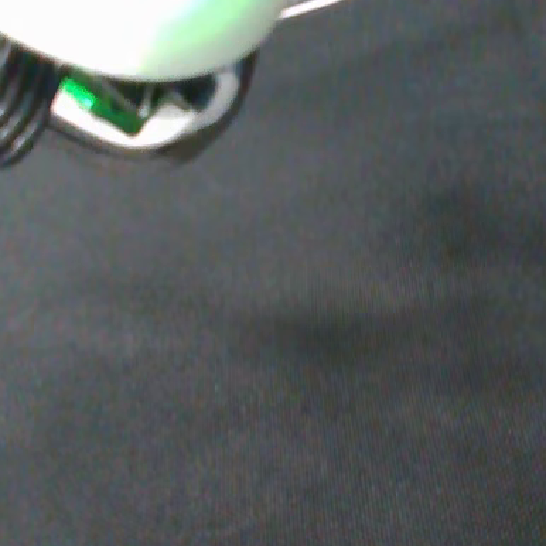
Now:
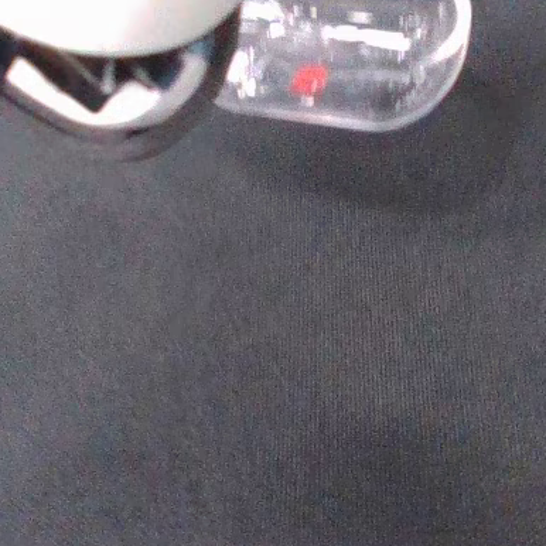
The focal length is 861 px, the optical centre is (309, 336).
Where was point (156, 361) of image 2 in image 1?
out of view
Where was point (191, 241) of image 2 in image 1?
[177, 413]
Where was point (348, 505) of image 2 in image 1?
out of view
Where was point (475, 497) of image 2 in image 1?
out of view
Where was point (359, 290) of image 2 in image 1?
[355, 449]
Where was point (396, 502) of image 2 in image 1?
out of view
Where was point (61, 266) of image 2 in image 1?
[46, 455]
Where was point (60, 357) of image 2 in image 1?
out of view
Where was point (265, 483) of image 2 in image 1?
out of view
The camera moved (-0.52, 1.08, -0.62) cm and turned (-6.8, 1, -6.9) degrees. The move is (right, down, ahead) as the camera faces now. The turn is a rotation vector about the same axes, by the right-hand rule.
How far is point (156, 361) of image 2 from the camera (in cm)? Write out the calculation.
Same point in image 1: out of view, so can't triangulate
Depth ≈ 15.6 cm
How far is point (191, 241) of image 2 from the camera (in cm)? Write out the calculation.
Same point in image 1: (177, 413)
Lens distortion: small
Corrected for the turn = (177, 413) rotated by (6.8, -1, 6.9) degrees = (160, 294)
Disparity in y = 294 - 241 = 53 px
Pixels from centre = 294 - 336 = -42 px
Depth = (focal length * move down - pixels from centre * move ahead) / disparity = (861 * 1.08 - (-42) * (-0.62)) / 53 = (929.88 - 26.04) / 53 = 903.84 / 53 = 17.1 cm
